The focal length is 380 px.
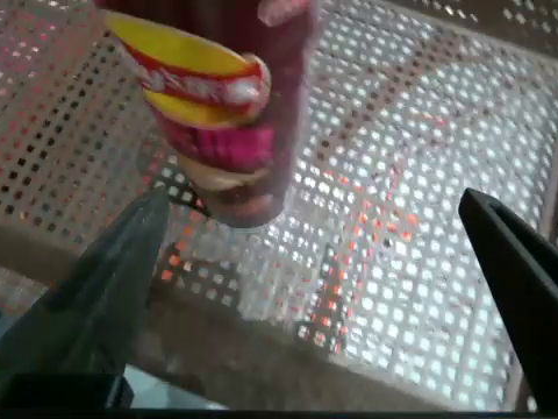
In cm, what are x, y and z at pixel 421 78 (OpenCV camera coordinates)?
(12.3, -11.3, 32.7)

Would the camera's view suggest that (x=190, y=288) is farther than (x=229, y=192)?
Yes

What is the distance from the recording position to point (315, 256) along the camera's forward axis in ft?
0.910

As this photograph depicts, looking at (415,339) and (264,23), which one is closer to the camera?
(264,23)

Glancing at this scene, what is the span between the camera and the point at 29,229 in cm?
27.4

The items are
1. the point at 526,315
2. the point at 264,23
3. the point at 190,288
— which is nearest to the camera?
the point at 526,315

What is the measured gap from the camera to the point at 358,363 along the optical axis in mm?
250

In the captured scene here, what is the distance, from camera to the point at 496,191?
0.288m

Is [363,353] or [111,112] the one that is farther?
[111,112]

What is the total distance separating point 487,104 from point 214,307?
27.2 centimetres

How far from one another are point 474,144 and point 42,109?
349 mm

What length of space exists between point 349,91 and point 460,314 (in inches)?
7.61

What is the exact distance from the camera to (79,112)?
317 millimetres

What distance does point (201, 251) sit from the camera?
274 millimetres

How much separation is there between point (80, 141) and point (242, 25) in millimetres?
246

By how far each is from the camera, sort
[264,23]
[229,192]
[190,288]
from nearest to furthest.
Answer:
[264,23]
[229,192]
[190,288]

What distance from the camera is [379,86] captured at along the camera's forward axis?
32.4 centimetres

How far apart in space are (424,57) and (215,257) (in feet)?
0.805

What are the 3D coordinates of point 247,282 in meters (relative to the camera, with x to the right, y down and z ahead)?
(-0.023, 0.050, 0.268)

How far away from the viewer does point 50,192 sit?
287mm

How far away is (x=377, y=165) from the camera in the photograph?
0.302m

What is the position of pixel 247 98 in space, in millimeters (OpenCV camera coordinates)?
(-12, -40, 137)

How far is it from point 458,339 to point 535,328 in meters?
0.192
